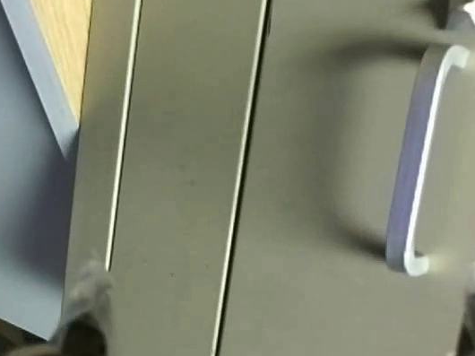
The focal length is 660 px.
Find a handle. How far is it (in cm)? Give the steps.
Pixel: (444, 56)
Edge pixels: (402, 272), (445, 45)
Apparent size = √((445 − 402)² + (272 − 45)²) = 231 px
Physical size ≈ 8.7 cm
Distance = focal length × physical size / apparent size = 660 × 8.7 / 231 = 24.9 cm
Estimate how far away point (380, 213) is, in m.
0.29
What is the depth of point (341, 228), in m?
0.30
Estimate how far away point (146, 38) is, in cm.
36.7
